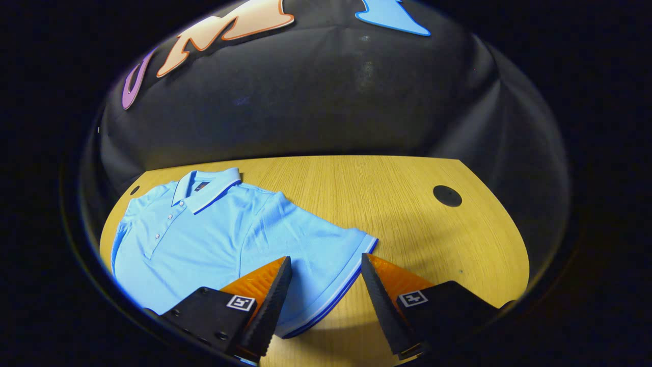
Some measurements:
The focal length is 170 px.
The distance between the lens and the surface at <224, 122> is 26.4 cm.
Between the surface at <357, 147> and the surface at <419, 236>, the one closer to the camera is the surface at <419, 236>.
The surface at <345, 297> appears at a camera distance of 10.9 cm.
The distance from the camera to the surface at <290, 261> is 12.9 cm.
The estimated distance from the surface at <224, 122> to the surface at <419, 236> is 39.7 cm.
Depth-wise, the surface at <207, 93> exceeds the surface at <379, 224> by 3.4 cm.
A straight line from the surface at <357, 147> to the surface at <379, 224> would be 21.4 cm long.
